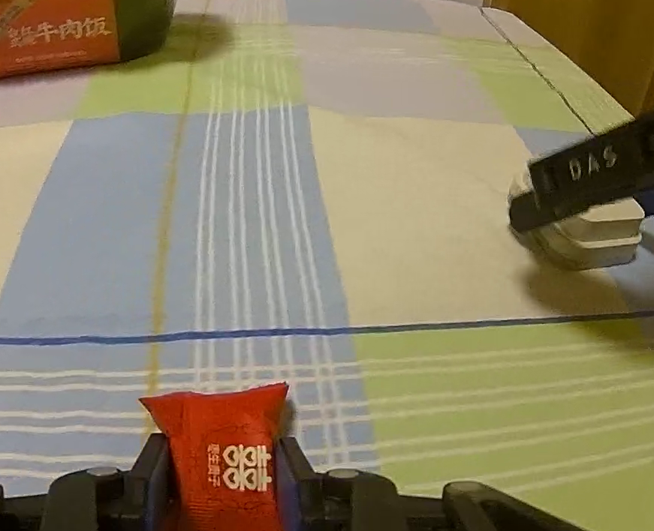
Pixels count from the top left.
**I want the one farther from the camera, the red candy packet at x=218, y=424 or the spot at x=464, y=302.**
That would be the spot at x=464, y=302.

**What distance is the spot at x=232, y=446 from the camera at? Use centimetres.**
Somewhere near 14.1 centimetres.

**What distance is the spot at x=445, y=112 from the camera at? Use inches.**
The depth is 14.5 inches.

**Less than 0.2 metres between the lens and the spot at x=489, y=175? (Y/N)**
N.

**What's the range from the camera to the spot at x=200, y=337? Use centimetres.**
Somewhere near 20.4 centimetres.

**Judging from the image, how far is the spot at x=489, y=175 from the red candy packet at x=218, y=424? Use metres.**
It's about 0.232 metres.

